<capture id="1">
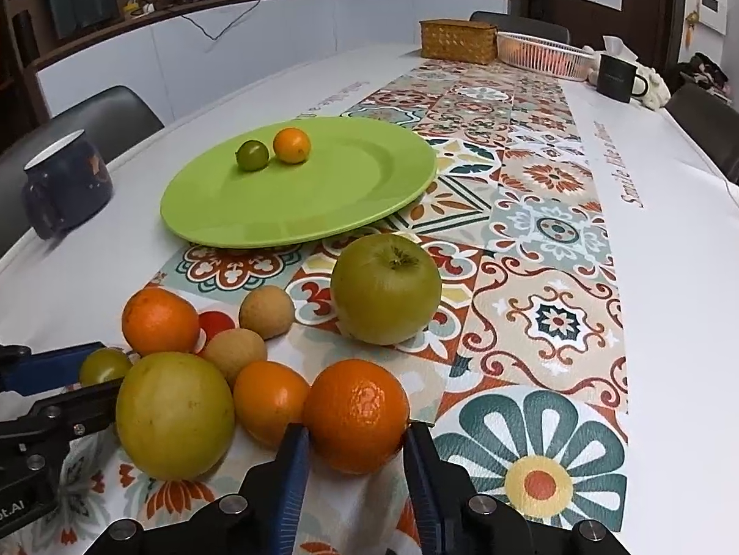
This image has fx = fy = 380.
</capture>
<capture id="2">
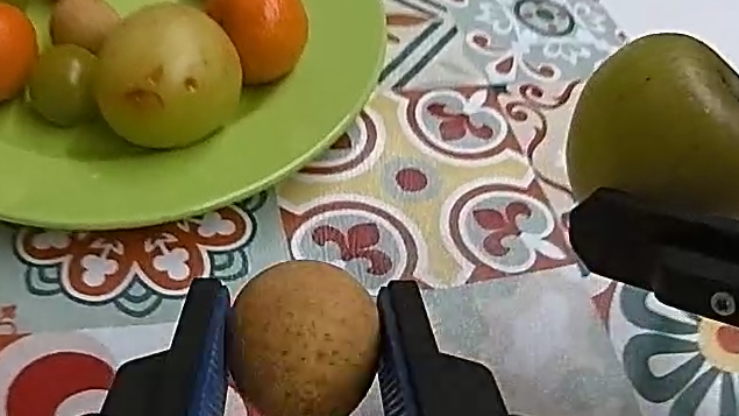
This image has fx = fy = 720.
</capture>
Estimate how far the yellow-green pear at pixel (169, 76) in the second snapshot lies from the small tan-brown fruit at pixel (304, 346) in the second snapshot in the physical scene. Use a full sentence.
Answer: Measured point to point, the small tan-brown fruit at pixel (304, 346) in the second snapshot and the yellow-green pear at pixel (169, 76) in the second snapshot are 130 millimetres apart.
